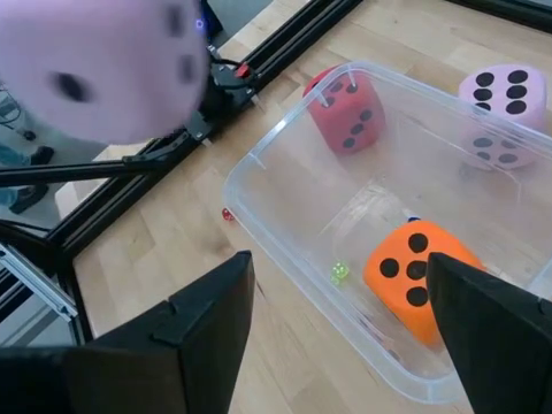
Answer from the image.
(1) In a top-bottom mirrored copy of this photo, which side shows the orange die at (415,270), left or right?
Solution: right
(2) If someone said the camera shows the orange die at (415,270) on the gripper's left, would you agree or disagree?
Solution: disagree
